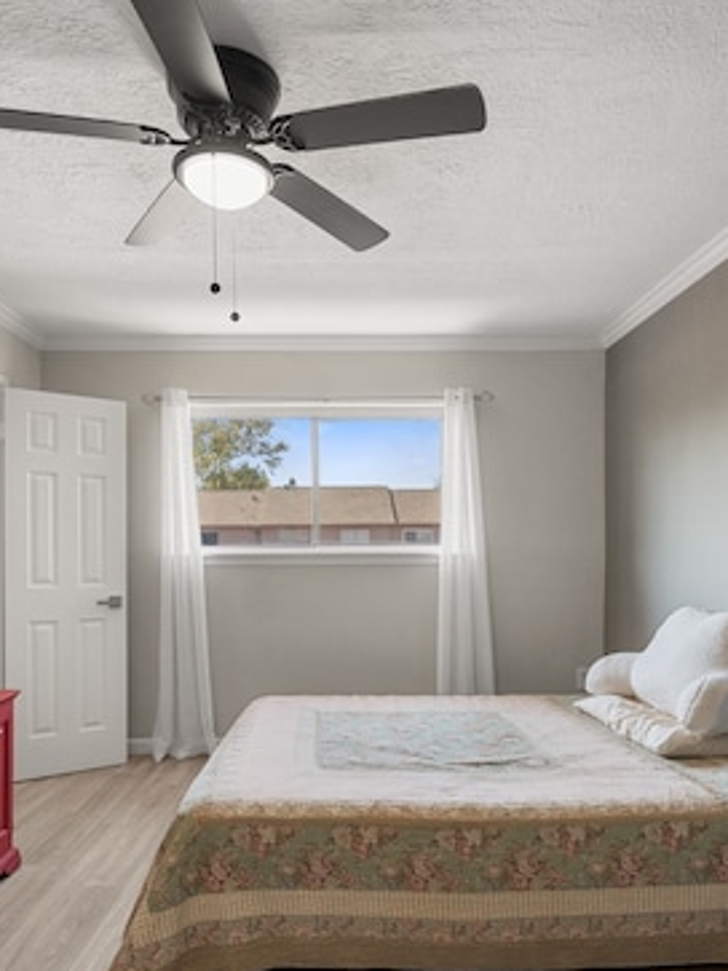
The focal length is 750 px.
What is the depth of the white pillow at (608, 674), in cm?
341.4
